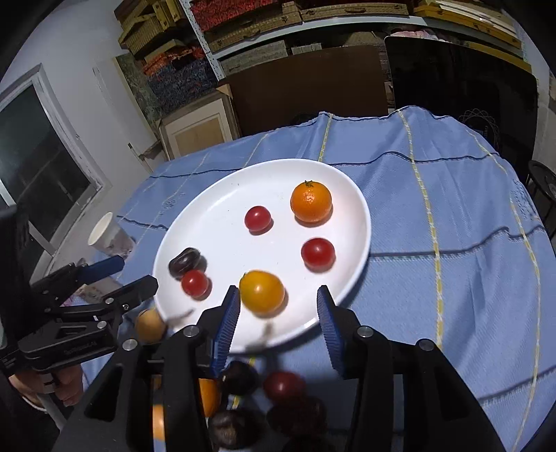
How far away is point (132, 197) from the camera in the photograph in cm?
51.7

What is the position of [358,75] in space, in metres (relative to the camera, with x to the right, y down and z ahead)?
(0.383, -0.786, 0.767)

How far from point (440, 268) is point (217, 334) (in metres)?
0.196

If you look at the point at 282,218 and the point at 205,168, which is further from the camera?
the point at 205,168

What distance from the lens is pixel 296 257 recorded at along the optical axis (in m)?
0.217

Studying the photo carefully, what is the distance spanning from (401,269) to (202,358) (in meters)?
0.181

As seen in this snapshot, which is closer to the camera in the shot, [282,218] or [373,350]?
[373,350]

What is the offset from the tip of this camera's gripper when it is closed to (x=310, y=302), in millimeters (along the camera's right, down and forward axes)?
(25, 20, 47)

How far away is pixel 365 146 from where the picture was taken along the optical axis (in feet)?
1.024

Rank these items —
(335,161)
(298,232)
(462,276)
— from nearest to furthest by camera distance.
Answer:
(462,276) < (298,232) < (335,161)

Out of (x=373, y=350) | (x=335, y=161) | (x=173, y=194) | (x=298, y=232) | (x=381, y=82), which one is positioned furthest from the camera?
(x=381, y=82)

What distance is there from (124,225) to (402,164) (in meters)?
0.588

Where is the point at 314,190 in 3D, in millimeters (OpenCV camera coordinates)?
(36, -49, 216)

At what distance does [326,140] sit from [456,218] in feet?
0.831

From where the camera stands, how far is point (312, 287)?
189 millimetres

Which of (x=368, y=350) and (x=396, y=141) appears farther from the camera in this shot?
(x=396, y=141)

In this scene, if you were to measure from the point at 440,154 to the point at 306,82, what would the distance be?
3.011ft

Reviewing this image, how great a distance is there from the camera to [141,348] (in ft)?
0.202

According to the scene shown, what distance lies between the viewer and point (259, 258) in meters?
0.231

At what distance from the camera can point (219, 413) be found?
12.2 cm

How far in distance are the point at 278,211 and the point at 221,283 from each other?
0.370 ft

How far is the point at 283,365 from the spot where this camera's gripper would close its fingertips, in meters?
0.077

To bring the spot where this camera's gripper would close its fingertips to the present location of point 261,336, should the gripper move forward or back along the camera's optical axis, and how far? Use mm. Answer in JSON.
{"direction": "forward", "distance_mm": 33}

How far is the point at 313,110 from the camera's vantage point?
98.7 cm

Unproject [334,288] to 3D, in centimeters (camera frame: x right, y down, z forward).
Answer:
(4.5, 4.2, 16.8)

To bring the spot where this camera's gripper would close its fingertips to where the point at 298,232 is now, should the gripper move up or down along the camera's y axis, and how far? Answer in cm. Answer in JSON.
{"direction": "up", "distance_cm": 4.1}

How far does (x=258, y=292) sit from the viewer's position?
164 mm
